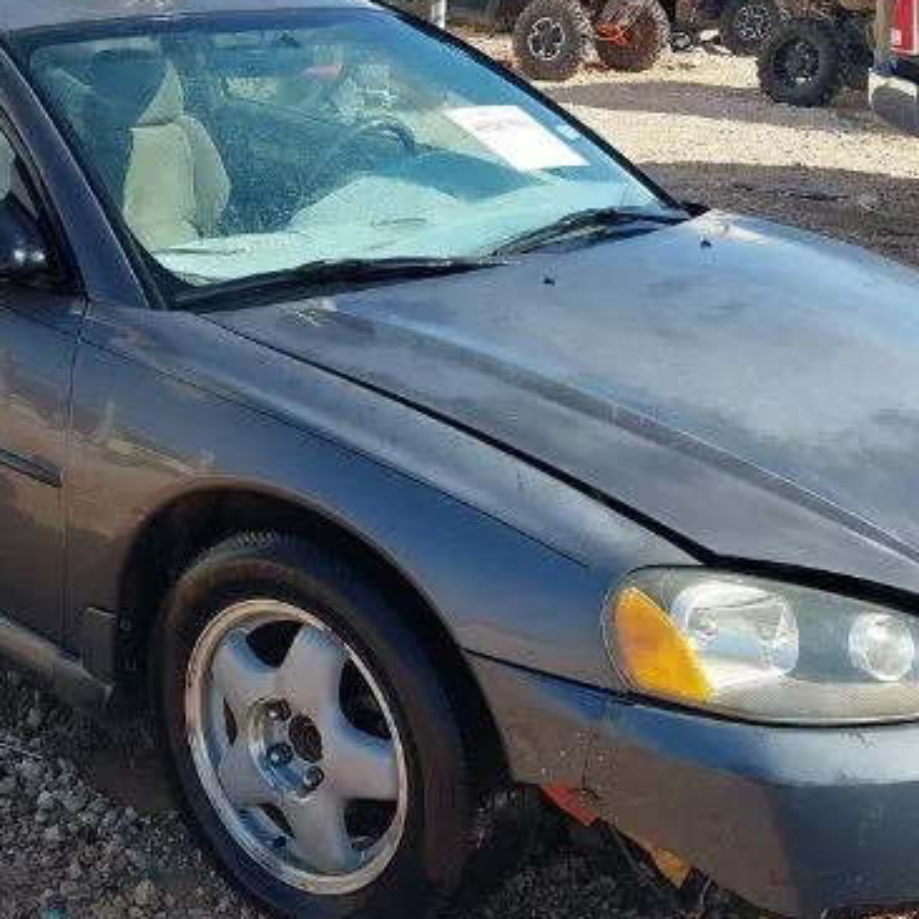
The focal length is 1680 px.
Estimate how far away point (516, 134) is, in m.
3.773
